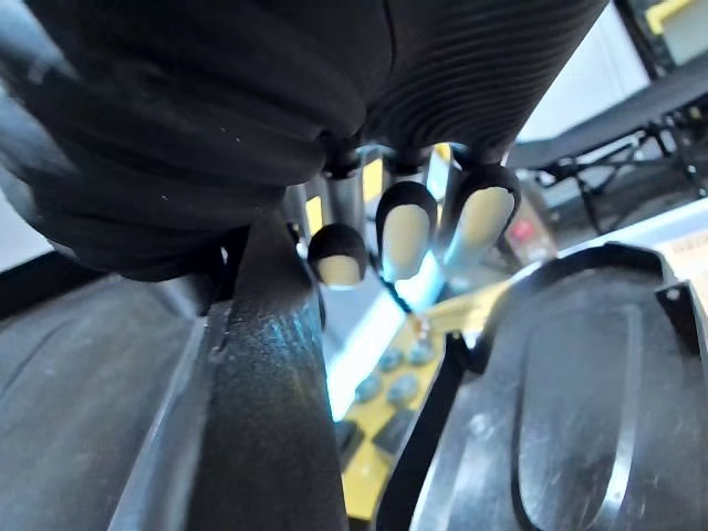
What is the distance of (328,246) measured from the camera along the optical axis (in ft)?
0.344

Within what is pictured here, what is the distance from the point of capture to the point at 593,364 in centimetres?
24.2

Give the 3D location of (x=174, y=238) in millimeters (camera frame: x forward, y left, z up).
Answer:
(72, 37, 9)

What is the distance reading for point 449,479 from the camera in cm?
23.2

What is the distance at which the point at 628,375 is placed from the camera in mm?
217

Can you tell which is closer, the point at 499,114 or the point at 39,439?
the point at 499,114

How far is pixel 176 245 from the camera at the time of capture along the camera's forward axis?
73 mm

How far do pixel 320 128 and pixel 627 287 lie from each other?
0.330 metres

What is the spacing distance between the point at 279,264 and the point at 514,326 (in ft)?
1.014

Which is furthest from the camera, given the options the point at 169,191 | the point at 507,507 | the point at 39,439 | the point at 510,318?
the point at 510,318

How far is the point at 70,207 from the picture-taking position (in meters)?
0.060

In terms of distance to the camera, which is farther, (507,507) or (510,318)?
(510,318)

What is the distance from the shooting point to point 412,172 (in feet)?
0.314

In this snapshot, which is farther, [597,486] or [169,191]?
[597,486]

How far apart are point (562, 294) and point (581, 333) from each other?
2.65 inches

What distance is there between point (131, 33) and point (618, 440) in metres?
0.265

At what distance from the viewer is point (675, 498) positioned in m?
0.150

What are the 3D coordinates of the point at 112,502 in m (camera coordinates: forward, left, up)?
(0.106, 0.075, -0.072)

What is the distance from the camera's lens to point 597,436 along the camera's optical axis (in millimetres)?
199

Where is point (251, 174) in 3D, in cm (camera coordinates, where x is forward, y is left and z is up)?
(6.3, 1.8, 2.0)

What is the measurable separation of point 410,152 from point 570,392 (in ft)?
0.767

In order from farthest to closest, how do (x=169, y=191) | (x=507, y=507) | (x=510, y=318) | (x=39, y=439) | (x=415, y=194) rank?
(x=510, y=318) → (x=507, y=507) → (x=39, y=439) → (x=415, y=194) → (x=169, y=191)

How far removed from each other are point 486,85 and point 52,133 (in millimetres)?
73
